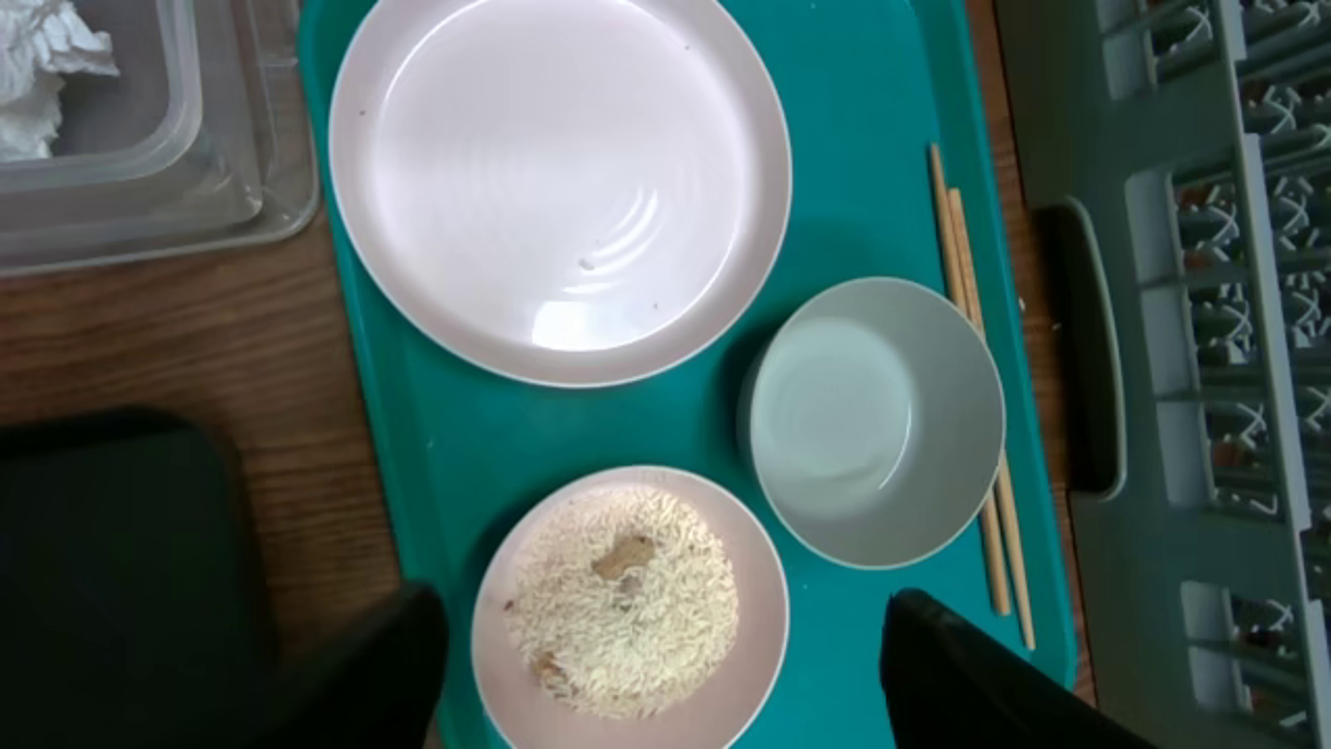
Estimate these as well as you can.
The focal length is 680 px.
How far should the white tissue at <48, 42> move left/right, up/down and forward/back, in the camera's frame, to reach where the white plate at <562, 144> is? Give it in centimeters. 15.2 to the right; 0.8 down; 7.4 forward
Seen from the camera, does the small white bowl at <870, 404> appear closer or farther than the white tissue? farther
Must the small white bowl at <870, 404> go left or right to be in the horizontal centre of the picture? left
Quick one: in the image, is the white tissue right of the teal tray at <487, 440> or left of it? left
